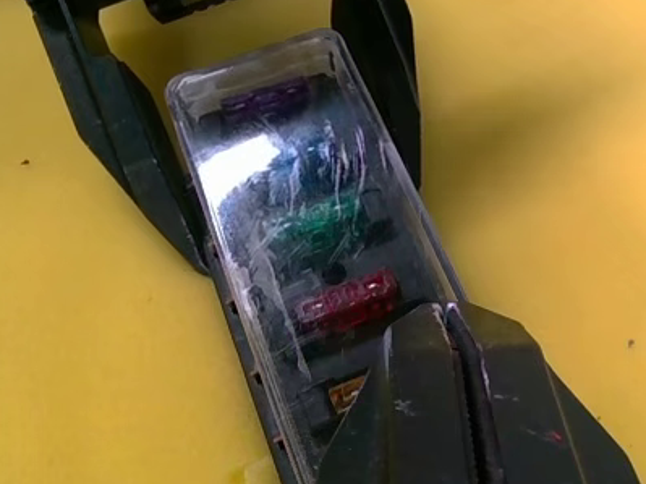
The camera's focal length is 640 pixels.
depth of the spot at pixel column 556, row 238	0.15 m
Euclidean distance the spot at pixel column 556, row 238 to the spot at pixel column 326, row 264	0.06 m
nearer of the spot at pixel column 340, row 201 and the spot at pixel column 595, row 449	the spot at pixel column 595, row 449
